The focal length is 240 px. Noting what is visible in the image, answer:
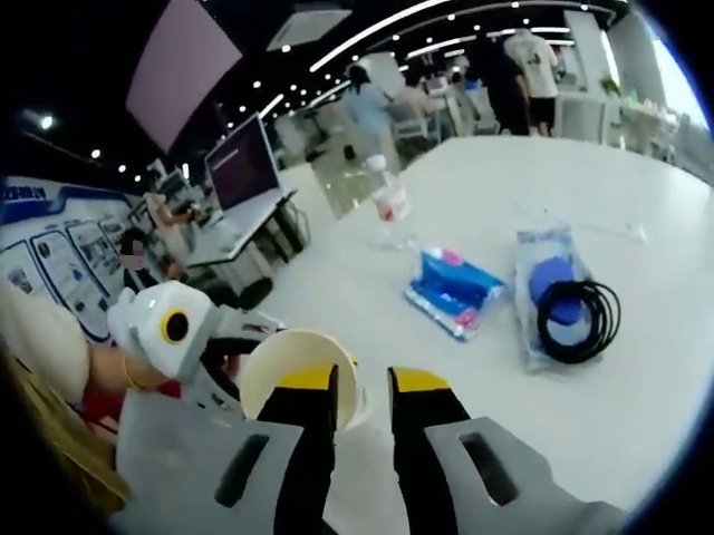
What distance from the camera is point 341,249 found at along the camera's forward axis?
0.53 metres

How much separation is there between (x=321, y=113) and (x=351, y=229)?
4.85 metres

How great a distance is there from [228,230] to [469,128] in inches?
149.63

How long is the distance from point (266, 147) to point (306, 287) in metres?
0.38

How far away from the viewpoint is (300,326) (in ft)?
1.28

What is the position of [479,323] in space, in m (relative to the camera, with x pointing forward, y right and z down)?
(0.256, 0.143, 0.074)

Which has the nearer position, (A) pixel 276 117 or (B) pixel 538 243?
(B) pixel 538 243

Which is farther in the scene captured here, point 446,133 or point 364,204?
point 446,133

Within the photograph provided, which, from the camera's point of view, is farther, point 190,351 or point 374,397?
point 374,397

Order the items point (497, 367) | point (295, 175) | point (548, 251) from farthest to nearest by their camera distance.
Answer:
point (295, 175), point (548, 251), point (497, 367)

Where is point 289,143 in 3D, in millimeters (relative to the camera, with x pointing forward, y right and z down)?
(4558, -1584, -2628)

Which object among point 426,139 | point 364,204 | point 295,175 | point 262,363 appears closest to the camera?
point 262,363

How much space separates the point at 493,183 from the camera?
0.50 meters

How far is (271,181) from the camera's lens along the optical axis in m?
0.57

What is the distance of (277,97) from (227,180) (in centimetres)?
509.3

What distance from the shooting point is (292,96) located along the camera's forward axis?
4.17m

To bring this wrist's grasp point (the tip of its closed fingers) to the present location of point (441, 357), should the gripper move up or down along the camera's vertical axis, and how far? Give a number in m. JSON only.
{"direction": "down", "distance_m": 0.056}

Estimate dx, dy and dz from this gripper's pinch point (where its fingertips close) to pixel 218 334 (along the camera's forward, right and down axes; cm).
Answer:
(4.2, -13.5, 0.7)

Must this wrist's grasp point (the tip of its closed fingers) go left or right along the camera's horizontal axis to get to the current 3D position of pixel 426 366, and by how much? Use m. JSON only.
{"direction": "right", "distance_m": 0.065}

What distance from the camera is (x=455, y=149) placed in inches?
30.97

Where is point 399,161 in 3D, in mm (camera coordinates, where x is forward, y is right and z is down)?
(2854, 498, -1324)

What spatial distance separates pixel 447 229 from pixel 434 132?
9.056ft

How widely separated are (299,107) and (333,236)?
5.23 m

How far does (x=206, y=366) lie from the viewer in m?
0.15

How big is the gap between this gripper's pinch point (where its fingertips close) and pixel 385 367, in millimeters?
163

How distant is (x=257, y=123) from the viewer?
0.50 meters

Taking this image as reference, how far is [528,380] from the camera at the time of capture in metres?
0.18
